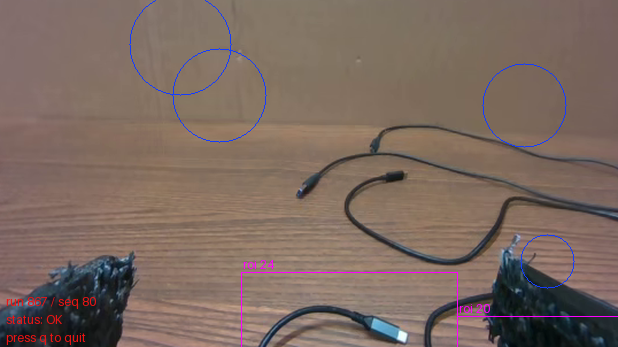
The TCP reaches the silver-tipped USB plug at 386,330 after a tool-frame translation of 5.3 cm to the right, 17.4 cm down and 12.2 cm forward.
